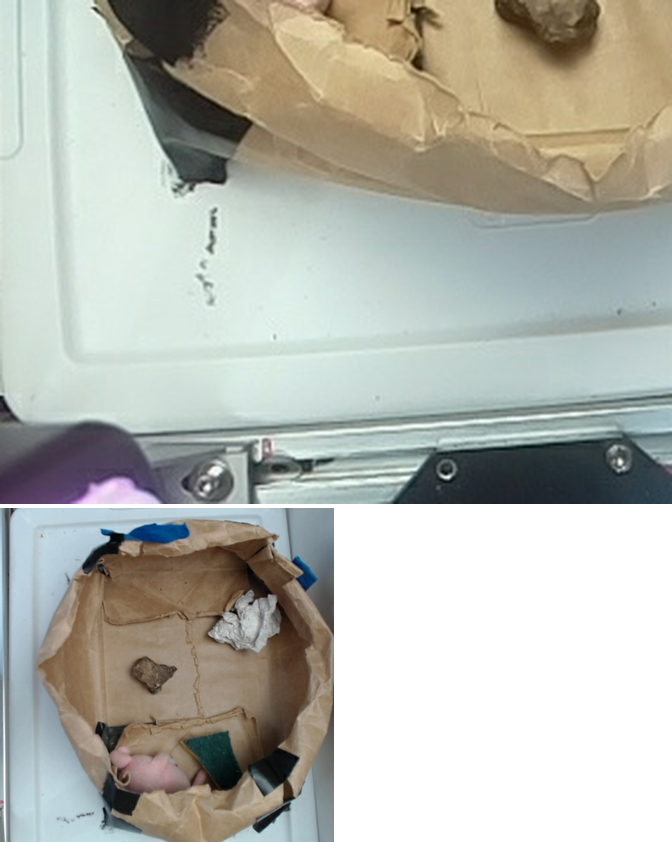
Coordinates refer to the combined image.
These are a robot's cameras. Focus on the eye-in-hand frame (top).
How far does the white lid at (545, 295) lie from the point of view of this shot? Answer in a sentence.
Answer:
Along the camera's viewing axis, the white lid at (545, 295) is 27.2cm out.
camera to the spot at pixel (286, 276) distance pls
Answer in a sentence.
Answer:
The z-distance from the camera to the spot at pixel (286, 276) is 28.8cm.
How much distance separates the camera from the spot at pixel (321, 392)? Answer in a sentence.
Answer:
Relative to the camera, the spot at pixel (321, 392) sits at a depth of 28.4cm.
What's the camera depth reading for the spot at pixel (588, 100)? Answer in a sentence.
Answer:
The distance between the camera and the spot at pixel (588, 100) comes out to 27.0cm.
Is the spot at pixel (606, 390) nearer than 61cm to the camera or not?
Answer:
Yes
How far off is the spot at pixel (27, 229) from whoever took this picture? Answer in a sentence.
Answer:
The distance between the lens and the spot at pixel (27, 229) is 30.6cm.
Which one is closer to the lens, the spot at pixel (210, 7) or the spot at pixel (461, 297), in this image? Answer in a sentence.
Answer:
Comparing the spot at pixel (210, 7) and the spot at pixel (461, 297), the smaller distance from the camera belongs to the spot at pixel (210, 7).
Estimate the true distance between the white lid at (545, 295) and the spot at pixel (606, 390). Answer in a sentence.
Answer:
A straight line from the white lid at (545, 295) to the spot at pixel (606, 390) would be 3.9cm long.
